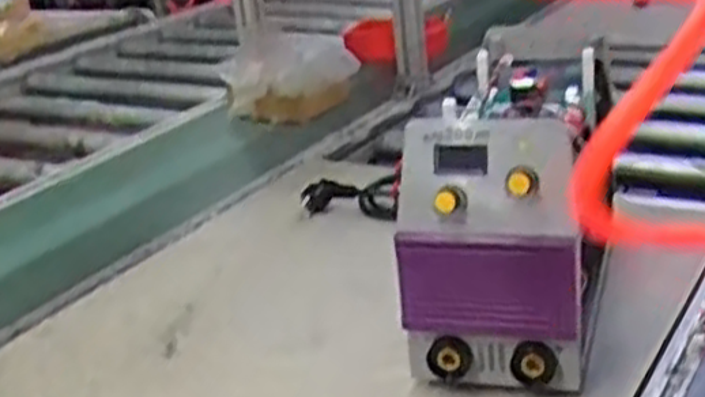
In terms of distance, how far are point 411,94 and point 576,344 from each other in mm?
890

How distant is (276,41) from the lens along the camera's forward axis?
155.4cm

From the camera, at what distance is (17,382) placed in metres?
0.904

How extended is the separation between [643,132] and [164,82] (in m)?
1.044

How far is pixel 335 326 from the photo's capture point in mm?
951

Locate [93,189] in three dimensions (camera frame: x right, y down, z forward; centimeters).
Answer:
(-35.4, -1.2, 135.1)

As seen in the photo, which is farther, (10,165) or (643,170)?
(10,165)

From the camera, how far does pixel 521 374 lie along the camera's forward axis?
81.4cm

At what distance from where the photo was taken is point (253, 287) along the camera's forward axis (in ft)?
3.381

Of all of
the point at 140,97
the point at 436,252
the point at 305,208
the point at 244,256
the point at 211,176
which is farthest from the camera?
the point at 140,97

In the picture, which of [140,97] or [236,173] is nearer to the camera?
[236,173]

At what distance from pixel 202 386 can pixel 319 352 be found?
11.2 centimetres

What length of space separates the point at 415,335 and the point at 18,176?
3.125 feet

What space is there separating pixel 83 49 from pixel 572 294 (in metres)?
1.675

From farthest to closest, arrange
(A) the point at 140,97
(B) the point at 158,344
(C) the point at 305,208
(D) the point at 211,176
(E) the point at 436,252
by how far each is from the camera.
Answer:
(A) the point at 140,97 → (D) the point at 211,176 → (C) the point at 305,208 → (B) the point at 158,344 → (E) the point at 436,252

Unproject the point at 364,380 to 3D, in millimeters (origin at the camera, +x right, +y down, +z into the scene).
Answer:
(10, 164, 883)

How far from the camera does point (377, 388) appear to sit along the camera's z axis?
87.4cm

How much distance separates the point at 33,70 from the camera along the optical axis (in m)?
2.098

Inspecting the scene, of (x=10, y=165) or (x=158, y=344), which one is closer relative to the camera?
(x=158, y=344)

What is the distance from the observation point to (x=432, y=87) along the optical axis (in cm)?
163.9

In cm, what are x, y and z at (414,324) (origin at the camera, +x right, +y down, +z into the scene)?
(5.3, 10.7, 83.1)

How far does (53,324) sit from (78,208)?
1.241 feet

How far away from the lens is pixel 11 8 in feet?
7.967
